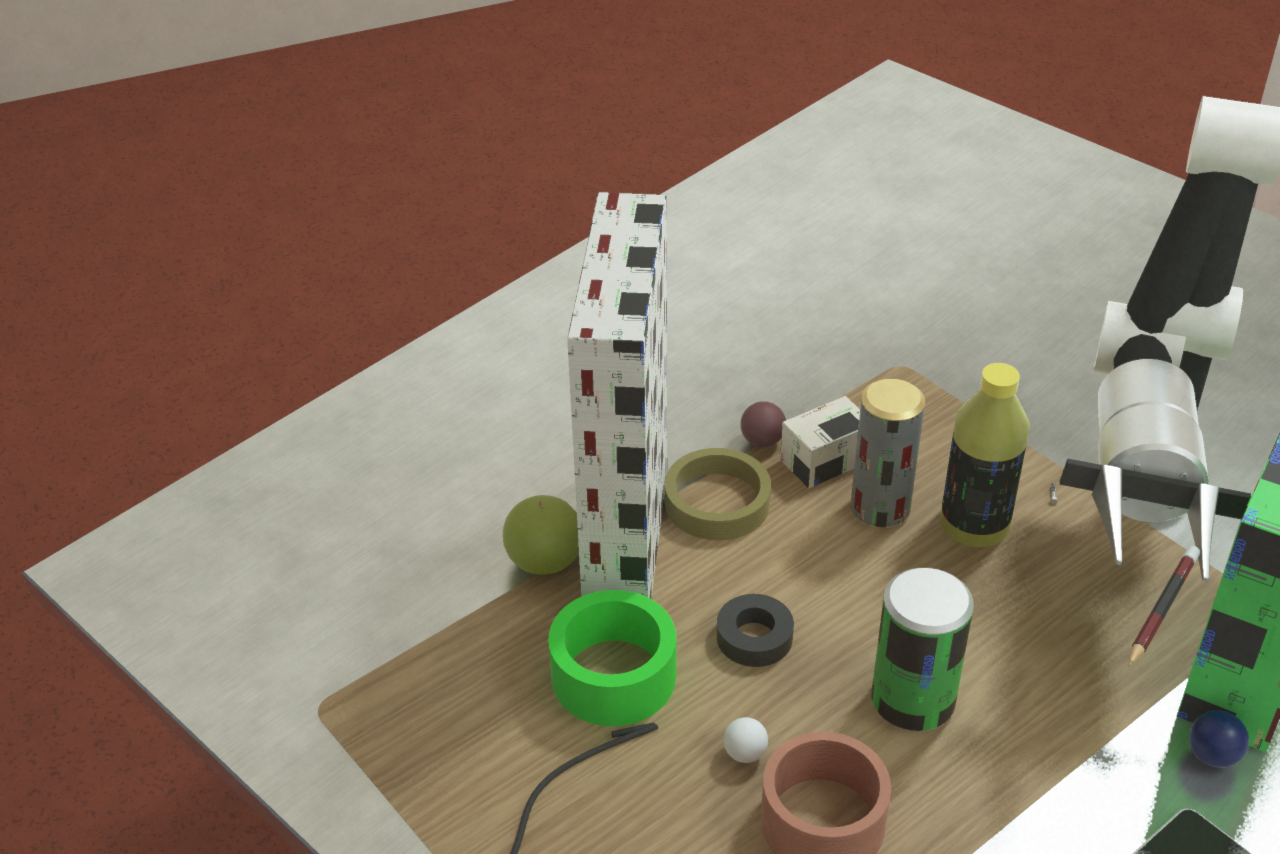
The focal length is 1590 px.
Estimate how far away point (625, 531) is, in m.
1.254
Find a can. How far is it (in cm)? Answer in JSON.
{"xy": [921, 648], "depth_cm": 117.0}
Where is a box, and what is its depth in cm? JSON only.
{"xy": [620, 392], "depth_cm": 116.0}
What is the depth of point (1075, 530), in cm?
140.1
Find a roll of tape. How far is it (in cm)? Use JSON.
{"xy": [831, 766], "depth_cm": 119.3}
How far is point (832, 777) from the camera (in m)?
1.202
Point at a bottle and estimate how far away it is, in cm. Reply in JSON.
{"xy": [985, 461], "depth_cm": 132.2}
